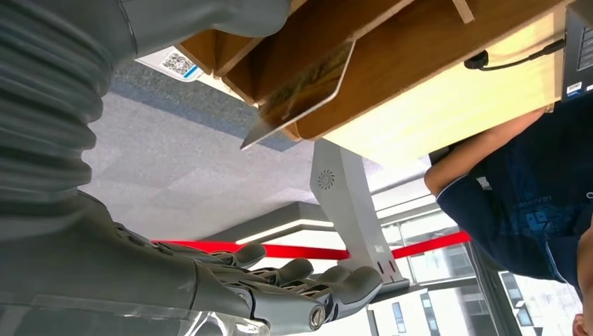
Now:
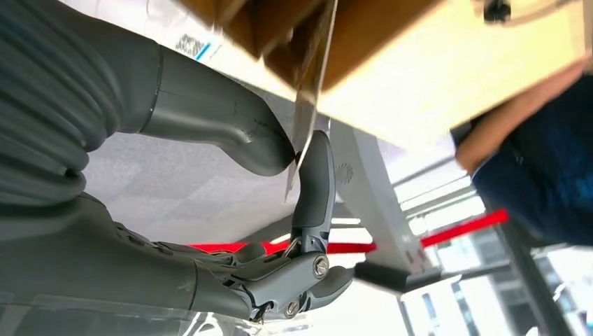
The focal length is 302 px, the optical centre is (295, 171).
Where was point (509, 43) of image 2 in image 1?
[487, 84]
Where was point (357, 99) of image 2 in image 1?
hidden
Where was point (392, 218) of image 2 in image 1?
[367, 228]
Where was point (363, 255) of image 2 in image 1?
[336, 262]
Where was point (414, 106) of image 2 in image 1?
[395, 131]
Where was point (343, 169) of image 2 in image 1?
[325, 175]
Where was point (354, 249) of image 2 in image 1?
[327, 255]
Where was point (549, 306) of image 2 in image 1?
[508, 319]
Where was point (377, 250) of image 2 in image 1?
[349, 258]
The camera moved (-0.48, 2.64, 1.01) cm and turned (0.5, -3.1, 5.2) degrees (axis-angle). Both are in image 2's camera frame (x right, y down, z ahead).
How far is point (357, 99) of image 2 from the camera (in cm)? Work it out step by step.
In image 1: hidden, so can't triangulate
Estimated depth ≈ 42.9 cm
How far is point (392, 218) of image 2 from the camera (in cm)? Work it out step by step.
In image 1: (367, 228)
Lens distortion: small
With the camera's turn undone = (367, 228) rotated by (-0.5, 3.1, -5.2) degrees = (390, 224)
Disparity in y = 224 − 218 = 6 px, too small to triangulate
Estimated depth ≈ 130.4 cm
